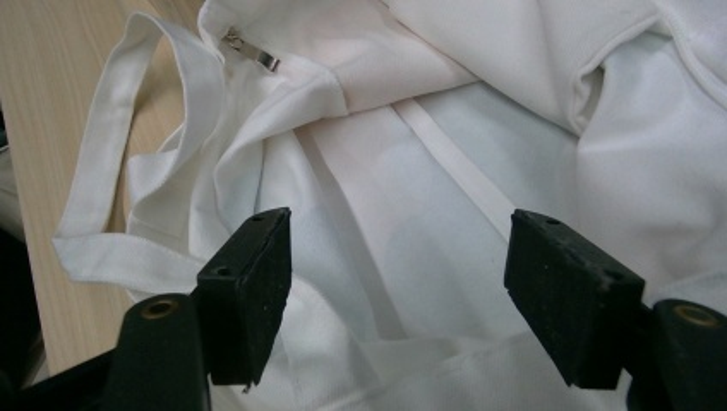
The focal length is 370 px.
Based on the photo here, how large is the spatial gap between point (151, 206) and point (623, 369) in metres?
0.183

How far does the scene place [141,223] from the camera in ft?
0.581

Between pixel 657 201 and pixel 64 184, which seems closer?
pixel 657 201

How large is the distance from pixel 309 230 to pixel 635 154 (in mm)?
138

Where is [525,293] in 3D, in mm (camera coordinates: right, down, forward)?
(39, 21, 89)

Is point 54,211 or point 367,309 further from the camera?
point 54,211

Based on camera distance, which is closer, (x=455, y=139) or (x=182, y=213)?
(x=182, y=213)

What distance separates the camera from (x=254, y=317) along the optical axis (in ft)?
0.236

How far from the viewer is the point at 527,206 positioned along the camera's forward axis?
0.626 feet

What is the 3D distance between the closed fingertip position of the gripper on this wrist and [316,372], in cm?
5.1

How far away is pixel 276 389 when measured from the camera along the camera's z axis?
118 mm

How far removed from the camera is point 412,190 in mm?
203

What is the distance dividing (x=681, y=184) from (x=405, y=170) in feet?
0.388

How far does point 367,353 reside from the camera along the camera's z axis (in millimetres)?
117

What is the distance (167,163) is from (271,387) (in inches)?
4.58

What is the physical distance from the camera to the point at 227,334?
0.224ft

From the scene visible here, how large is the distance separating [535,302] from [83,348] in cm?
23.5

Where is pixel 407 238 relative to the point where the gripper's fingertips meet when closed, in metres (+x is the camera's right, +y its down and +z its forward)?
(0.014, 0.011, 0.082)

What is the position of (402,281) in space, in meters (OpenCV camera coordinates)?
(0.020, 0.038, 0.187)

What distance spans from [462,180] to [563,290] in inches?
5.15

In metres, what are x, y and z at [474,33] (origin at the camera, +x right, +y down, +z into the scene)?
(0.058, -0.091, 0.195)

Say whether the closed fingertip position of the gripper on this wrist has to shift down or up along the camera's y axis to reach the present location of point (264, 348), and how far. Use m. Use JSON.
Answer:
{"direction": "down", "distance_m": 0.023}

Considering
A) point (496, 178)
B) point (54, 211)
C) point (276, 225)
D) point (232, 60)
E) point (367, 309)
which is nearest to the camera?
point (276, 225)

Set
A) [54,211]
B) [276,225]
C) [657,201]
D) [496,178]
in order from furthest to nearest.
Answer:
[54,211]
[496,178]
[657,201]
[276,225]

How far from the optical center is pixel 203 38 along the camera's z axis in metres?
0.199

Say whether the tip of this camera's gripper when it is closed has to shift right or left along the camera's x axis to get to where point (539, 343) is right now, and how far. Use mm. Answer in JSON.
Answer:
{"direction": "right", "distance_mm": 39}

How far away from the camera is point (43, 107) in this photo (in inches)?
10.88
